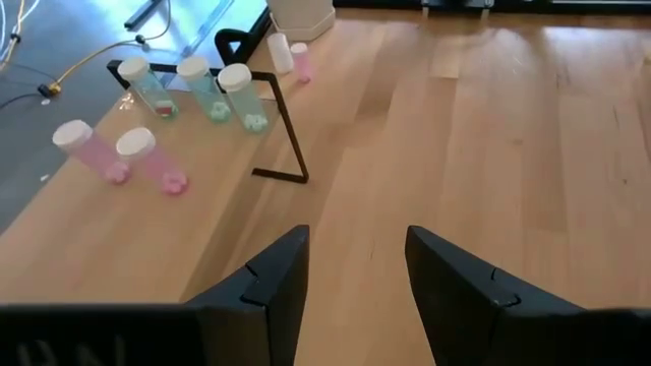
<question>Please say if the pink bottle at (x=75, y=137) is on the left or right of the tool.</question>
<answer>left</answer>
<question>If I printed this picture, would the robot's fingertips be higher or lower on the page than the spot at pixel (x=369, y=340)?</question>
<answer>higher</answer>
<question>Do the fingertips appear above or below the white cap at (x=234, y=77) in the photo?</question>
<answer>below</answer>
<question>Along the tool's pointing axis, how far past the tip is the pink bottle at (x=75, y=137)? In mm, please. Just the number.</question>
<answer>159</answer>
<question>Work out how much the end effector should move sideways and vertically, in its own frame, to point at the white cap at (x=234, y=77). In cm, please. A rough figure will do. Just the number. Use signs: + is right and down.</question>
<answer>(-9, -5)</answer>
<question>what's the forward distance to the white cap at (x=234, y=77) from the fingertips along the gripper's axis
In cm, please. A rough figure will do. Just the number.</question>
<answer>19</answer>
